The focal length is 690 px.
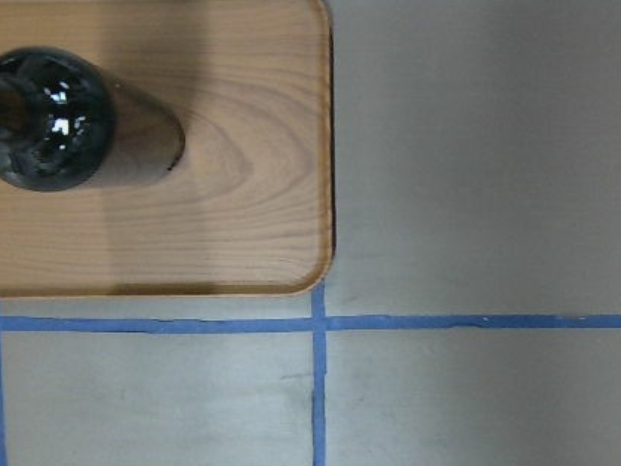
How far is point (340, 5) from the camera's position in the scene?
19.32 inches

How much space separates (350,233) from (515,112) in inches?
5.80

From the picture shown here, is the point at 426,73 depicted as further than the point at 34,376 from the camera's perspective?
No

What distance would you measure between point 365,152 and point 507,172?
10.4cm

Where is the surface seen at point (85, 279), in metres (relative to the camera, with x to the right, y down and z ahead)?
(-0.166, 0.035, 0.519)

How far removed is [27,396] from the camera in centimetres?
53.2

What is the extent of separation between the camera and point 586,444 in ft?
1.64

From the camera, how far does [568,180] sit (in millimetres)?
487

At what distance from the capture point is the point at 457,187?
0.49 metres

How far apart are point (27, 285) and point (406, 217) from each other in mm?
285

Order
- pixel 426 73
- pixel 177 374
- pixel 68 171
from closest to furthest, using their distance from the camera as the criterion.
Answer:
1. pixel 68 171
2. pixel 426 73
3. pixel 177 374

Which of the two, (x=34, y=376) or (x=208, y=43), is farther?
(x=34, y=376)

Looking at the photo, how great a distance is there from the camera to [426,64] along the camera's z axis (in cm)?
48.9

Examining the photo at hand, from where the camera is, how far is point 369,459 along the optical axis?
1.689 ft

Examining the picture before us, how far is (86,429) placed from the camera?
530mm

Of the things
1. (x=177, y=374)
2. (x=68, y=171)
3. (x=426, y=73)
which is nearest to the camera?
(x=68, y=171)

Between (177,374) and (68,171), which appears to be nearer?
(68,171)

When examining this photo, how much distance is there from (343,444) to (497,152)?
246mm

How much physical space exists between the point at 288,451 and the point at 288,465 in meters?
0.01

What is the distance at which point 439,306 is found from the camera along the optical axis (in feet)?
1.65

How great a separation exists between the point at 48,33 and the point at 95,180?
0.662ft

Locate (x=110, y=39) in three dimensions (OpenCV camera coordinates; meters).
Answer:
(-0.142, -0.137, 0.503)

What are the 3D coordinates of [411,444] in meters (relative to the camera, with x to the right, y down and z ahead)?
(0.076, 0.160, 0.511)
